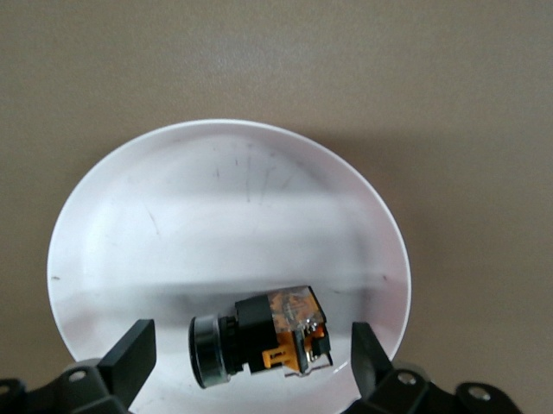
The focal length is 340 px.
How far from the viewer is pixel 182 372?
20.2 centimetres

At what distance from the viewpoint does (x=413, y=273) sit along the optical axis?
18.6cm

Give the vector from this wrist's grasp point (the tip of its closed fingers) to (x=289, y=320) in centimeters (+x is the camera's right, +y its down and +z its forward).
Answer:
(1.6, -0.5, 0.1)

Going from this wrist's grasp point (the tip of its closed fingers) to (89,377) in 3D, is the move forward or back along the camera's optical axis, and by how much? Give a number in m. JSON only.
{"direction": "back", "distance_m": 0.058}

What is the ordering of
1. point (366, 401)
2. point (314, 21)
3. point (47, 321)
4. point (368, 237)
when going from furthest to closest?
point (47, 321), point (368, 237), point (314, 21), point (366, 401)

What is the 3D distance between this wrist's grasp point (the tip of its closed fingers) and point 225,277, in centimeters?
3.6

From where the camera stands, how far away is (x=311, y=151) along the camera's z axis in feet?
0.50

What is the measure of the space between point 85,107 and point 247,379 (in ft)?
0.58

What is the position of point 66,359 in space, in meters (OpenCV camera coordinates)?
(-0.131, 0.093, 0.204)

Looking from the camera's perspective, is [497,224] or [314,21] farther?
[497,224]

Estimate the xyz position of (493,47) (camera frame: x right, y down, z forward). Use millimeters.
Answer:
(100, -75, 153)

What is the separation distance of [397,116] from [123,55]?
5.27 inches

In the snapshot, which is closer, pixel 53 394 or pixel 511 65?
pixel 53 394

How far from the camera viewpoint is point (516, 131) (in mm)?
164

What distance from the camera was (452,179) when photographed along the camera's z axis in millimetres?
171

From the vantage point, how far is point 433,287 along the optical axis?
18.8 centimetres

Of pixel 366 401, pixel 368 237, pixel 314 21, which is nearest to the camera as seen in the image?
pixel 366 401

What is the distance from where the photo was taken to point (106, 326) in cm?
18.9

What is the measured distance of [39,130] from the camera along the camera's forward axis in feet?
0.55

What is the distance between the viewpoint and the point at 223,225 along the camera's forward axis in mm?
177

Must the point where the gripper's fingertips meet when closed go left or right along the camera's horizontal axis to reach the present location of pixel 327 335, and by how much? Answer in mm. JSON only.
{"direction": "right", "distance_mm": 34}

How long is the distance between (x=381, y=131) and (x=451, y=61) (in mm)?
44

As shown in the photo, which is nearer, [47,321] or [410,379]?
[410,379]

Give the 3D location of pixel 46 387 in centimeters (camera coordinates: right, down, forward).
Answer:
(-7.2, 5.6, 10.3)

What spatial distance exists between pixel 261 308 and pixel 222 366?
1.31 inches

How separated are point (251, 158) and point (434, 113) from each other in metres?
0.09

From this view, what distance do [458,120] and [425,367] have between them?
14.7 centimetres
